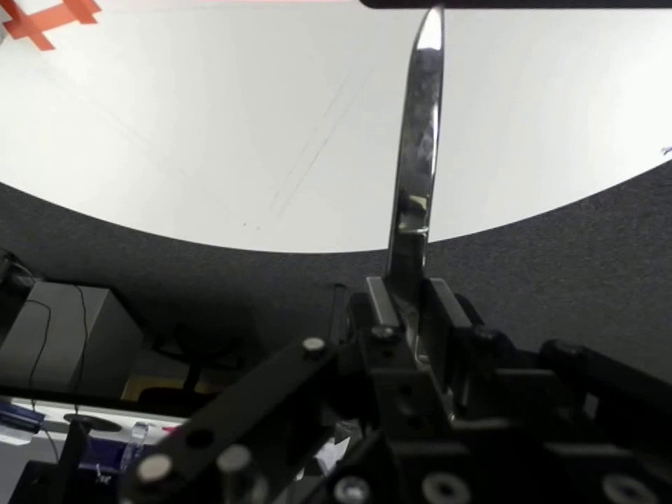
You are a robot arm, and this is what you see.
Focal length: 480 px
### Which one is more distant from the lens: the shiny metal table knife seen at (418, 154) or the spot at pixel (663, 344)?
the spot at pixel (663, 344)

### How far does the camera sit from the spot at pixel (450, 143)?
1.7 feet

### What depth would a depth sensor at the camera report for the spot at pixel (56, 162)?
2.0 feet

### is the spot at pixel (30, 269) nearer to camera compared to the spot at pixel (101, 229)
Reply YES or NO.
NO

